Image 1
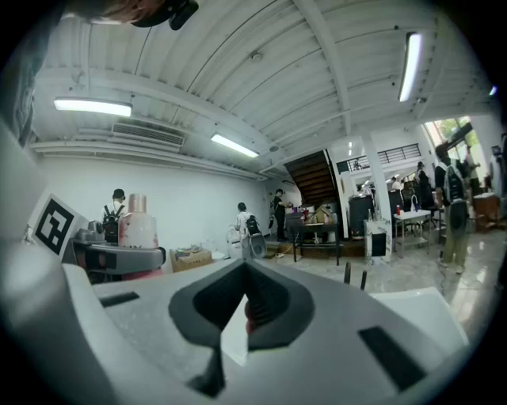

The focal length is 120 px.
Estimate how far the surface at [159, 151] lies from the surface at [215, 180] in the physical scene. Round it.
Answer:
about 163 cm
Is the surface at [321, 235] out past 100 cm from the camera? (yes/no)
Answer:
yes
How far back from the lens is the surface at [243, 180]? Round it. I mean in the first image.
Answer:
about 410 cm
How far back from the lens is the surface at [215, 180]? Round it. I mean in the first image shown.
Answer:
about 328 cm
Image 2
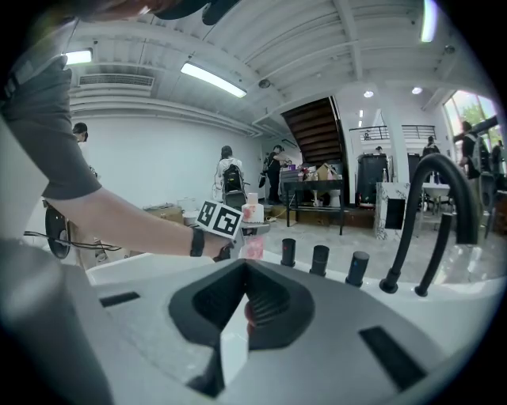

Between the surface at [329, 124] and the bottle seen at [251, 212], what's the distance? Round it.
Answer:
about 373 cm
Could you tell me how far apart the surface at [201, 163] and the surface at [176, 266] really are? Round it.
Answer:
about 262 cm
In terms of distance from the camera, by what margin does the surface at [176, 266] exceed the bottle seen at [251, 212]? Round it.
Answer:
about 8 cm
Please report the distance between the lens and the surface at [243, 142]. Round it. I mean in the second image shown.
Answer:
about 353 cm
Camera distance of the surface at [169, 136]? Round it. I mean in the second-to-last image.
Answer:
about 171 cm
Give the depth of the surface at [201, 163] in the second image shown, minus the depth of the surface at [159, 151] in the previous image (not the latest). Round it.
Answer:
76 cm
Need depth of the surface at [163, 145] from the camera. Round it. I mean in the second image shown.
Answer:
about 197 cm
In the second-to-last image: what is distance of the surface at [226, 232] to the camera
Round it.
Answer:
about 324 cm
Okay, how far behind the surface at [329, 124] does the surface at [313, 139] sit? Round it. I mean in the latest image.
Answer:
about 59 cm
